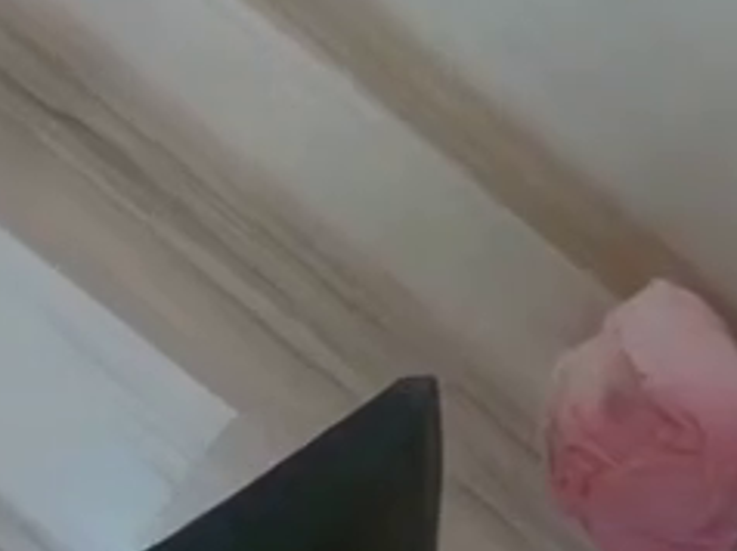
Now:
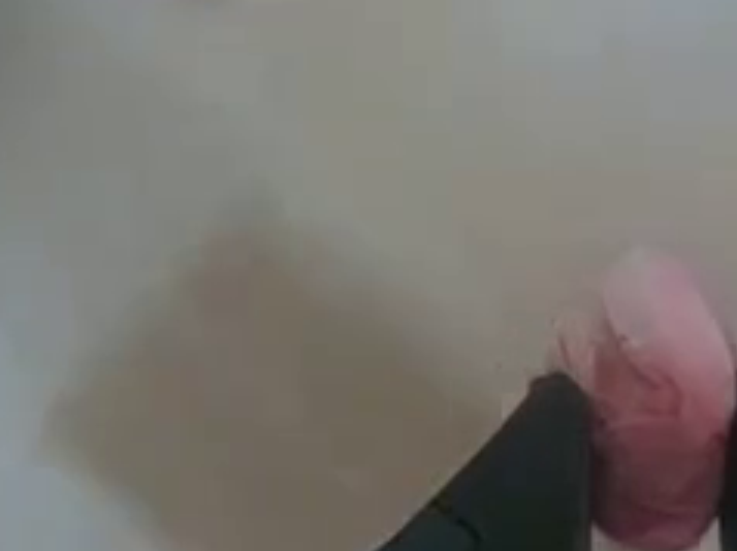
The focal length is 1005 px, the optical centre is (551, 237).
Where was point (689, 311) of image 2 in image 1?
moved
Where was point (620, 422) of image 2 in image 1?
moved
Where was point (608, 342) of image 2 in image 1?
moved
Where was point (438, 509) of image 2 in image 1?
on the gripper
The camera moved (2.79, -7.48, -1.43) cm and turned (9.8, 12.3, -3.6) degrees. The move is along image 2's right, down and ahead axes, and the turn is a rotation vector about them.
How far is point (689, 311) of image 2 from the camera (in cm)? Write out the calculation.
Match in image 1: it moved, so can't triangulate
Estimated depth ≈ 11.0 cm
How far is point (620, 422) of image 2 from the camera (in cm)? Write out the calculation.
Match in image 1: it moved, so can't triangulate
Estimated depth ≈ 10.1 cm
